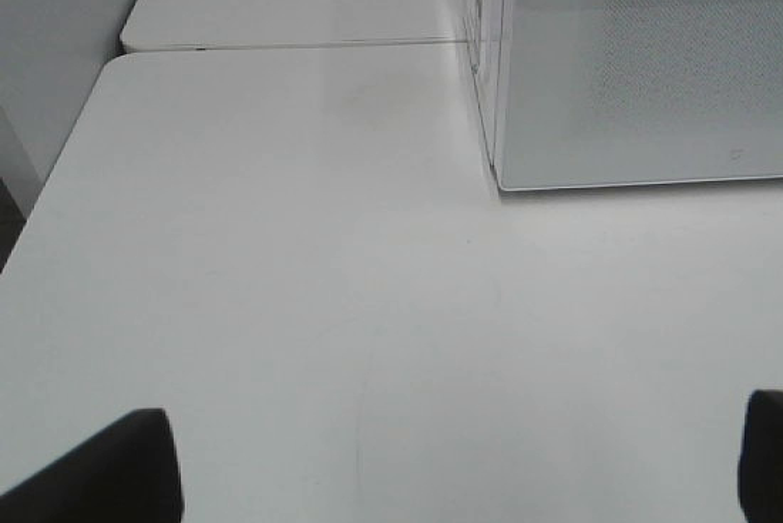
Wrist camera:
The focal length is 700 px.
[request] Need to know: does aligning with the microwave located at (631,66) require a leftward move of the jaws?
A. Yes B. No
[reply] B.
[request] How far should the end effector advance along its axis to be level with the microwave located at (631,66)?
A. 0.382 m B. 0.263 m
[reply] A.
